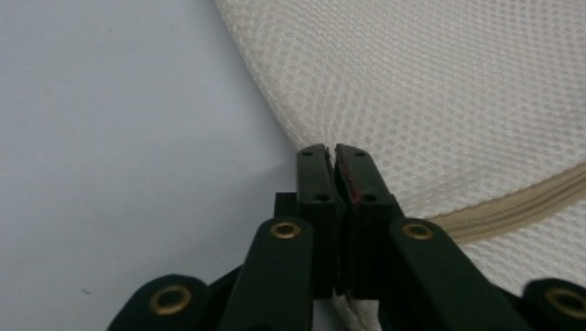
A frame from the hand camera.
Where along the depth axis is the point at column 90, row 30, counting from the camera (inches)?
5.9 in.

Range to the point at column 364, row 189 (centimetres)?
7.8 cm.

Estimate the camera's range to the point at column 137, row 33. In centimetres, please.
15.1 cm.

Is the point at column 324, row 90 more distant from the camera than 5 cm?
Yes.

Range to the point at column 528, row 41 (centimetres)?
16.3 cm.

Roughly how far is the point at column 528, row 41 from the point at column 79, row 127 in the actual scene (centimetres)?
19.7 cm.

